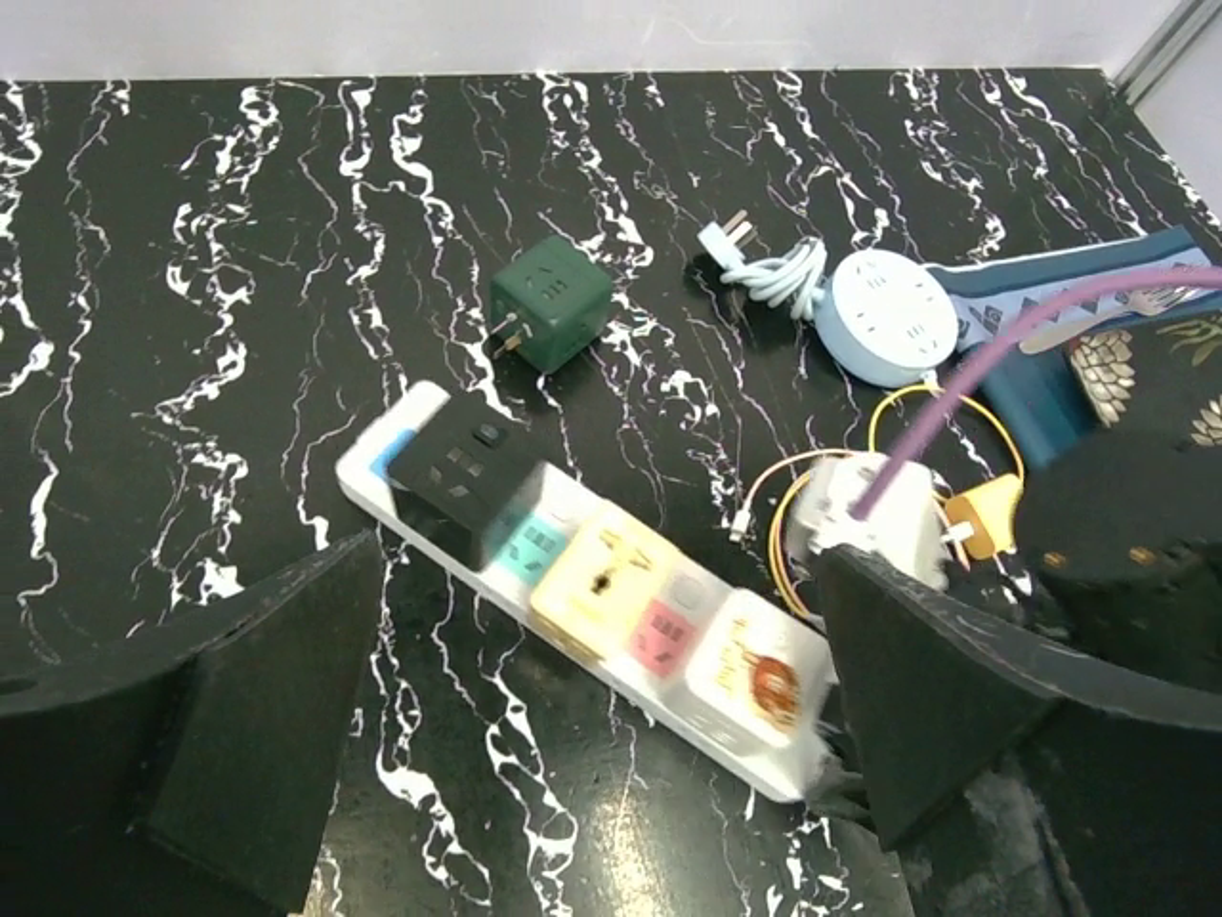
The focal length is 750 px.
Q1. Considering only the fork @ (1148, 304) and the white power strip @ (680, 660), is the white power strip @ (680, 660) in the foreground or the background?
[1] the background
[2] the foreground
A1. 2

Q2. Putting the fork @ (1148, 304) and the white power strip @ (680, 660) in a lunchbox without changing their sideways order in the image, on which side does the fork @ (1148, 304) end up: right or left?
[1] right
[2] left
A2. 1

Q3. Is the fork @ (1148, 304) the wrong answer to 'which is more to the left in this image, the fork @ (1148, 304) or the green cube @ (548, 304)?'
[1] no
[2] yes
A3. 2

